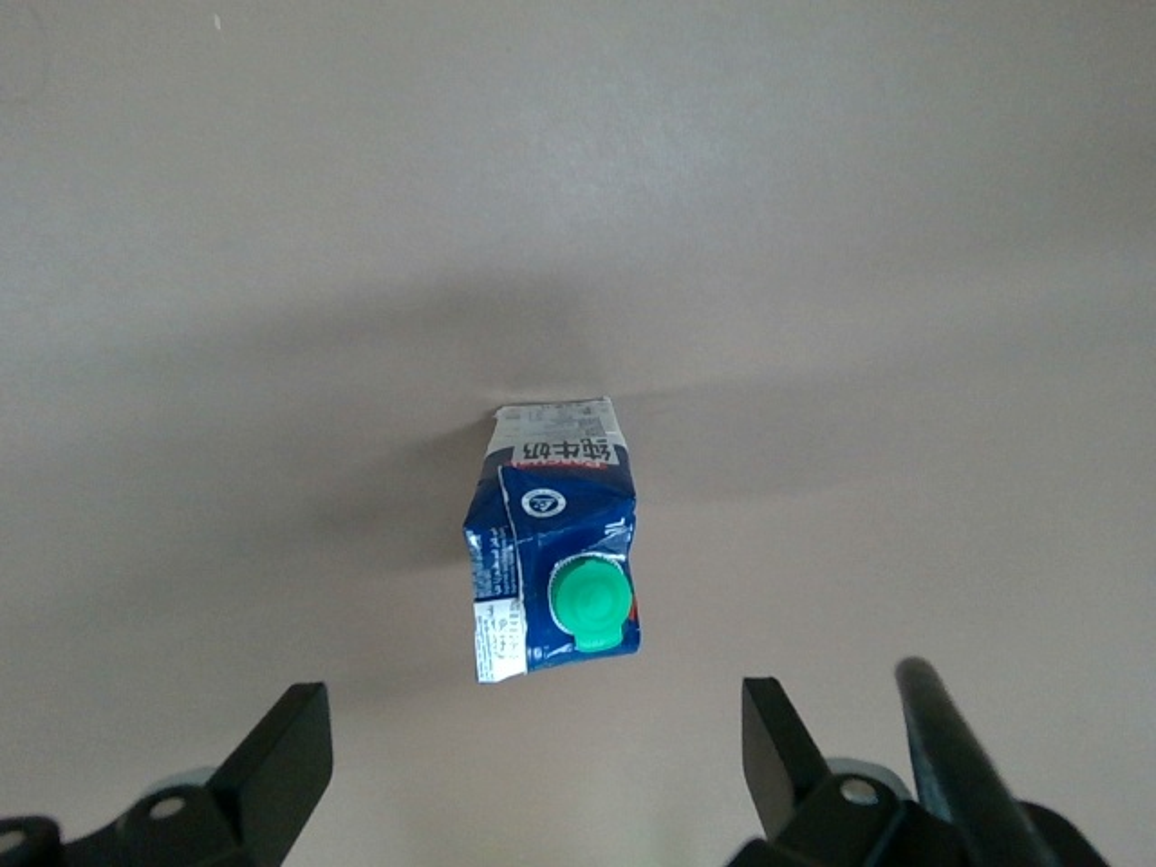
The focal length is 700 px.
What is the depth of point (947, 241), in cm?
43.7
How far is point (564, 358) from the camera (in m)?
0.443
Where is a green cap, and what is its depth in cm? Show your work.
Position in the image: (591, 596)
Edge pixels: (590, 557), (590, 651)
Apparent size = 651 - 557 = 94 px
Real size: about 3.8 cm
Depth = focal length * real size / apparent size = 700 * 3.8 / 94 = 28.3 cm
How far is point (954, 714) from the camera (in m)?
0.140
